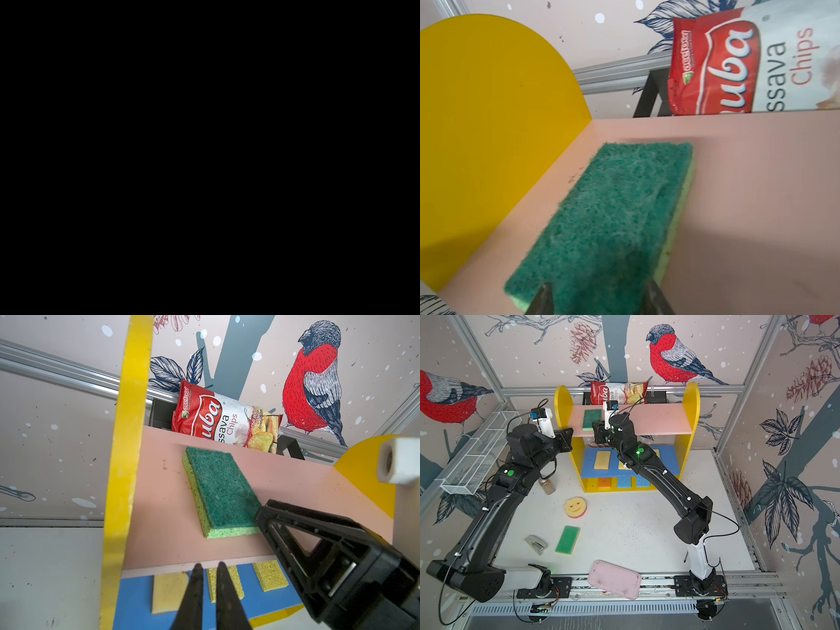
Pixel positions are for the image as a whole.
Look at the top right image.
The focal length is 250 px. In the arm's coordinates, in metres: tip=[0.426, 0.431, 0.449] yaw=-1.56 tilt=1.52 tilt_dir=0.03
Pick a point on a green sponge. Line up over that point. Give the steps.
Green sponge: pixel (605, 223)
Spot straight below the gripper: (605, 312)
Error right in the picture ~ 0.002 m
Error up in the picture ~ 0.040 m
Picture right, in the arm's axes = (cos(yaw), sin(yaw)) = (cos(-1.56), sin(-1.56)) = (0.011, -1.000)
Picture up, in the arm's axes = (-sin(yaw), cos(yaw)) = (1.000, 0.011)
Move = error right * picture right + error up * picture up = 0.002 * (0.011, -1.000) + 0.040 * (1.000, 0.011) = (0.040, -0.002) m
Goal = tip + move = (0.426, 0.431) + (0.040, -0.002) = (0.466, 0.429) m
Distance to move = sqrt(0.040**2 + (-0.002)**2) = 0.040 m
Already lined up (within 0.02 m)? 0.040 >= 0.02, so no
